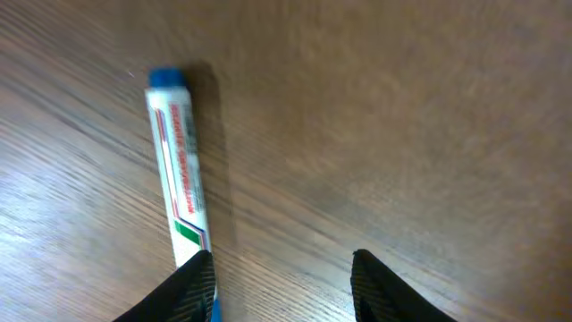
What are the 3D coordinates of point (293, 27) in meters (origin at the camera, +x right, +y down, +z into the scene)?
(0.003, -0.057, 0.122)

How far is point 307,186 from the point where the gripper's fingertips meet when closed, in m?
0.045

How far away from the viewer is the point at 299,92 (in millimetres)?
126

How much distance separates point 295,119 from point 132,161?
0.076 metres

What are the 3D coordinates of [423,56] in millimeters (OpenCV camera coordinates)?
(59, -45, 124)

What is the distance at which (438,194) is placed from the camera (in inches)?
5.26

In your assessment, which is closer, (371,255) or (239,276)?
(371,255)

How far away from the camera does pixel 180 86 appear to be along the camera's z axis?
114 millimetres

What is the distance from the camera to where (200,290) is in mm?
80

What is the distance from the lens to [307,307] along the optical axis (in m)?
0.142

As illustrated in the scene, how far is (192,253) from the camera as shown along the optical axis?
12.2 centimetres

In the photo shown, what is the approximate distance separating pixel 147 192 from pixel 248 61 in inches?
2.96

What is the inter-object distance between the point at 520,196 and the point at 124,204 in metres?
0.184

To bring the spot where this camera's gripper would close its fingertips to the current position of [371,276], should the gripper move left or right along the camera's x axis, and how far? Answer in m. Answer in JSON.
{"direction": "right", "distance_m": 0.023}

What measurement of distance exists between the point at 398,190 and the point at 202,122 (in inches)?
3.69

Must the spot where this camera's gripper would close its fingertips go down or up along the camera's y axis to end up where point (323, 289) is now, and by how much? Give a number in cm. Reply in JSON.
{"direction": "down", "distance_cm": 2.8}

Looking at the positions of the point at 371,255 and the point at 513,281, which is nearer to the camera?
the point at 371,255

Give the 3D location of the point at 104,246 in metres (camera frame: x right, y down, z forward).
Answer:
(-0.087, 0.040, 0.137)

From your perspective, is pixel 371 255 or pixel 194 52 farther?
pixel 194 52

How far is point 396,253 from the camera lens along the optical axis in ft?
0.453

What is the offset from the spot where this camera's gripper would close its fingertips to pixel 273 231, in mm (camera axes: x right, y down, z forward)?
(-5, -1, 41)

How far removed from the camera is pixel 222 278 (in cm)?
14.0

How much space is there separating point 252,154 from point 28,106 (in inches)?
3.98

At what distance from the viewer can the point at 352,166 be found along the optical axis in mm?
131

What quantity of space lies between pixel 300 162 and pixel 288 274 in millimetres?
55
